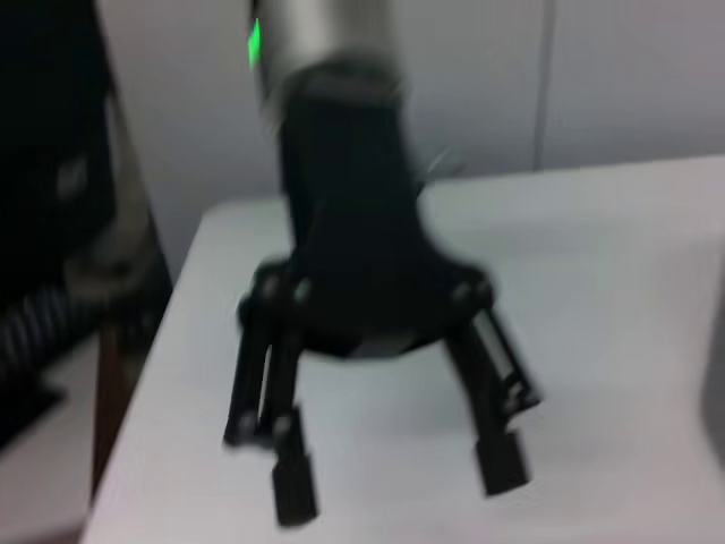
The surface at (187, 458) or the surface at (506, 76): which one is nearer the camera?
the surface at (187, 458)
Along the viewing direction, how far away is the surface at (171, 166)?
68.7 centimeters
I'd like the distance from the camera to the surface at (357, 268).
23.1 centimeters
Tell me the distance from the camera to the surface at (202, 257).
53.9 centimeters
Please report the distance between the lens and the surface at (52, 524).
62.7 centimeters
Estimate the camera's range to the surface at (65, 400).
74.7 centimeters
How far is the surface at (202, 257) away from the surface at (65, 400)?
32.2 centimeters
